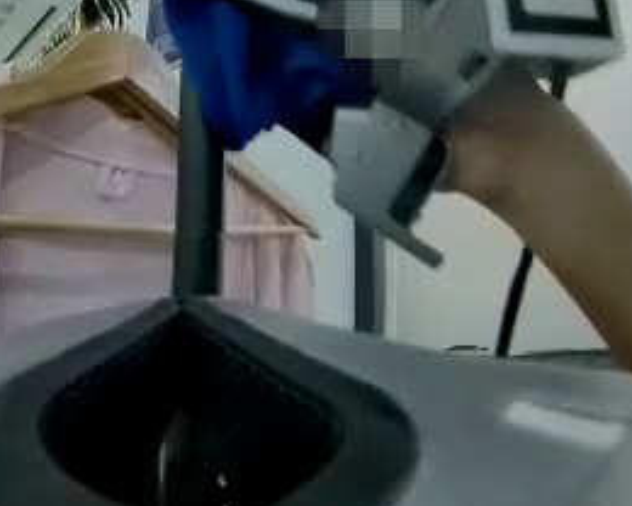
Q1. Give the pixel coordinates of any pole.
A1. 195,200

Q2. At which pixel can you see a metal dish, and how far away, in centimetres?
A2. I can't spot any metal dish.

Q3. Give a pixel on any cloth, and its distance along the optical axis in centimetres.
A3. 232,57, 15.2 centimetres

